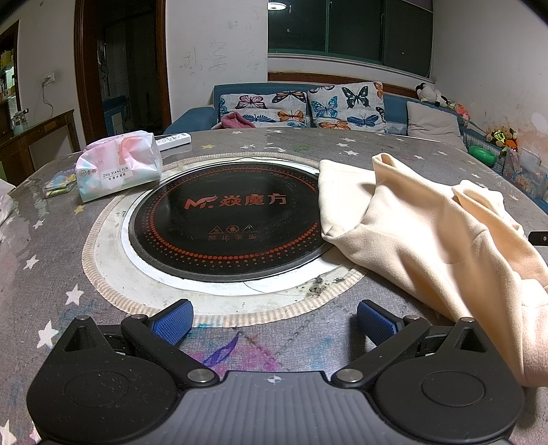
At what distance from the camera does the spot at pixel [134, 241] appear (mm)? 219
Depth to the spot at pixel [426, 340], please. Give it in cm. 8.2
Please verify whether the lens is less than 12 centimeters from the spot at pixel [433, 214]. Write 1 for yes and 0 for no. 0
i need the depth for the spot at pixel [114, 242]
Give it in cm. 21.5
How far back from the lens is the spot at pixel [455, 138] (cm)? 171.3
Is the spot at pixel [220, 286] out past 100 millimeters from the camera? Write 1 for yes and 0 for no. 1
